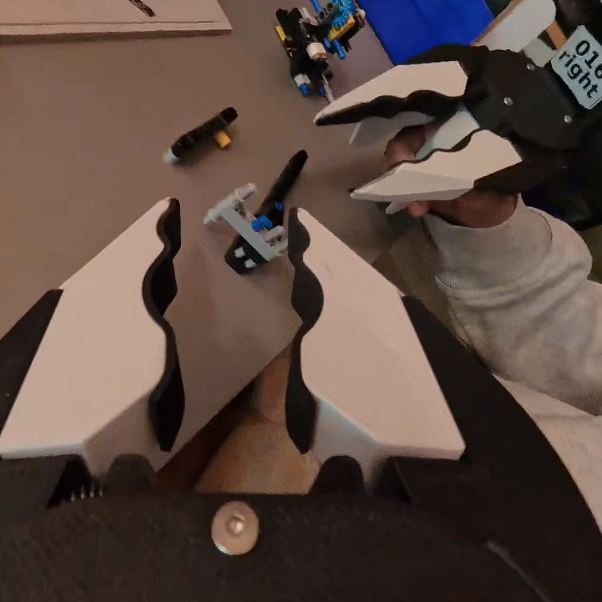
depth reading for the point at (92, 184) ... 167 mm
nearer item, the point at (141, 280) vs the point at (338, 28) ... the point at (141, 280)
camera range to the point at (582, 69) ... 244 mm
